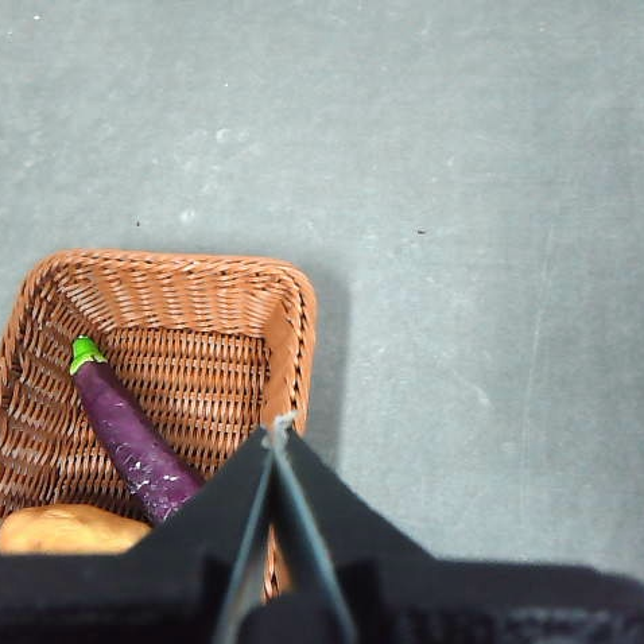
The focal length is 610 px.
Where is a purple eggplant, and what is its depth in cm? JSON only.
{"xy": [161, 481], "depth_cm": 34.7}
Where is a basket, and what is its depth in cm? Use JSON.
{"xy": [209, 336], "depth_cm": 43.2}
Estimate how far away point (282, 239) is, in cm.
47.1
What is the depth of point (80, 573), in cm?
5.6
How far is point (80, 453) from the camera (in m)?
0.396
